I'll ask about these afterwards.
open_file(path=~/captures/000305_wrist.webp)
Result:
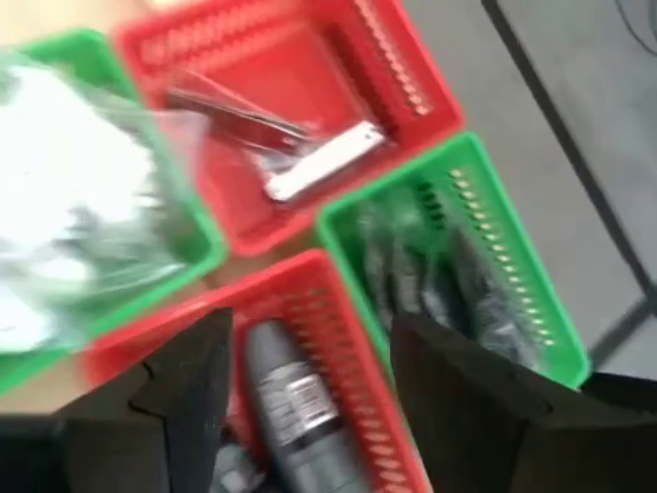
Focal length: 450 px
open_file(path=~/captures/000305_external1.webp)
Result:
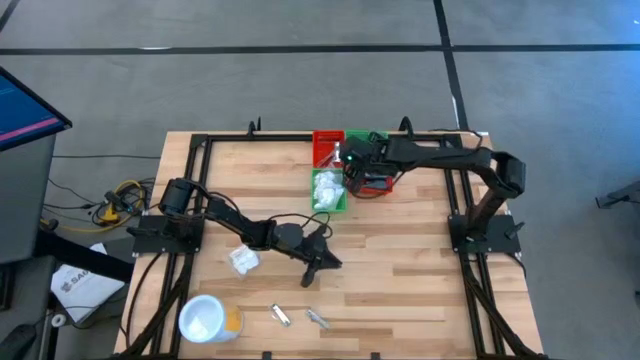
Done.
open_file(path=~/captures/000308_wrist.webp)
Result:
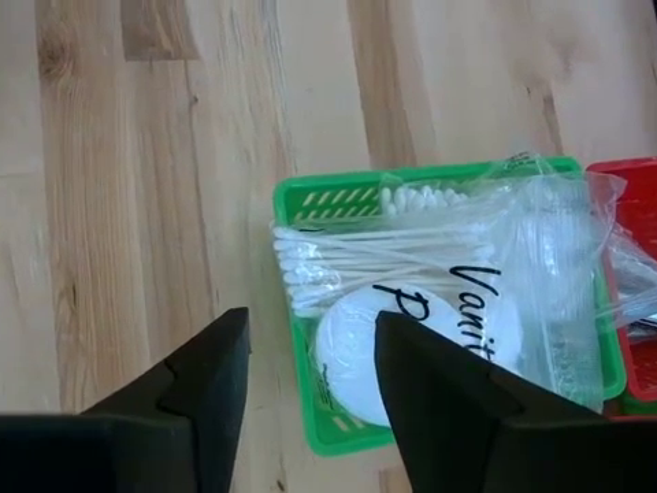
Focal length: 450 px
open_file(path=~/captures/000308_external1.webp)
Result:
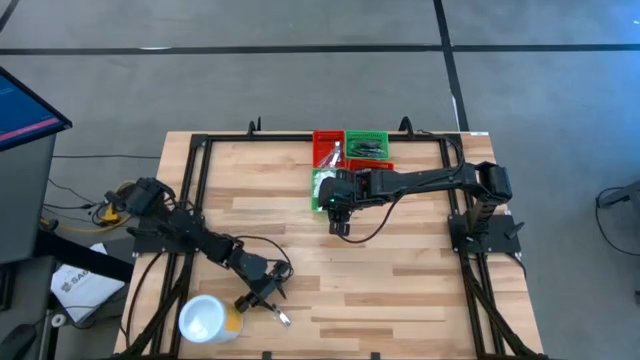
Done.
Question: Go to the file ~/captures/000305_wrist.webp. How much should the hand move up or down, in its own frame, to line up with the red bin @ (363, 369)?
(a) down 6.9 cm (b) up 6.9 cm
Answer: a

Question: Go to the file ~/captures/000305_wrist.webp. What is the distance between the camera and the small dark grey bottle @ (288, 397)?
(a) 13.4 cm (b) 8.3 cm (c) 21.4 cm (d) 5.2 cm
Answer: c

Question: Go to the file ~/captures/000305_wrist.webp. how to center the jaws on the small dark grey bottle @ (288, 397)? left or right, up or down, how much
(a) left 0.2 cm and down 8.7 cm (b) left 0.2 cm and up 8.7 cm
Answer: a

